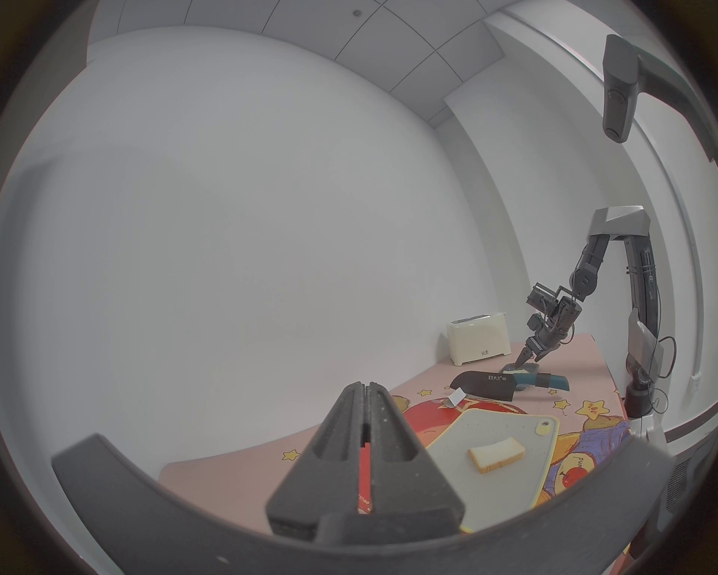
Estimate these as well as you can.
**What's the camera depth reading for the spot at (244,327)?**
39.0 centimetres

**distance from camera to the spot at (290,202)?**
52.7 centimetres

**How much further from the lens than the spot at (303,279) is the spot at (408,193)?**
43.6 centimetres

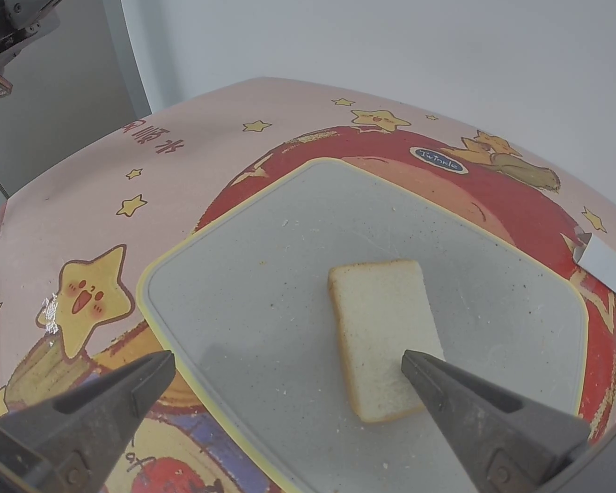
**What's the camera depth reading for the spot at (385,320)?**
11.8 centimetres

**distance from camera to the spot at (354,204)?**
18.4 centimetres

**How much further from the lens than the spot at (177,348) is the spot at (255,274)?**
3.1 centimetres

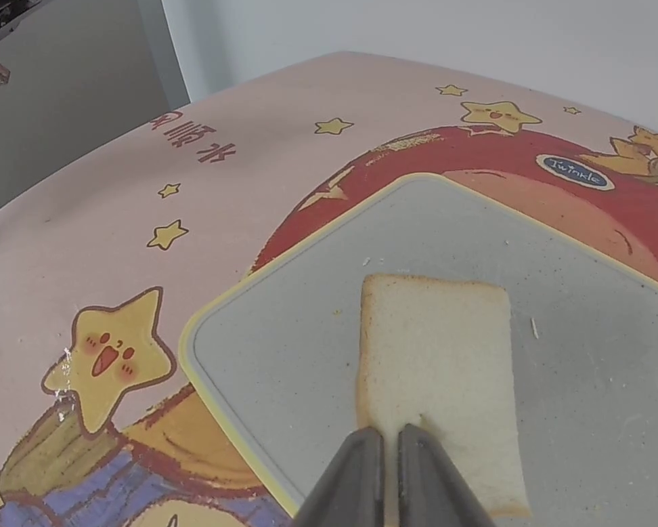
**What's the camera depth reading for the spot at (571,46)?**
29.4 centimetres

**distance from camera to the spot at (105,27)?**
57.3 centimetres

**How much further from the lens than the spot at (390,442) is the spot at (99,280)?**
13.9 centimetres

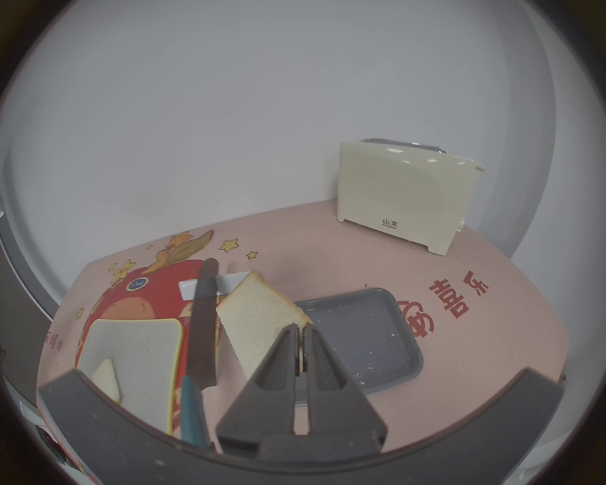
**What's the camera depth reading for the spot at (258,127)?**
29.6 centimetres

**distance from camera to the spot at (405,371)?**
11.7 centimetres

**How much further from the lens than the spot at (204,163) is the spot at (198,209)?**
5.5 centimetres

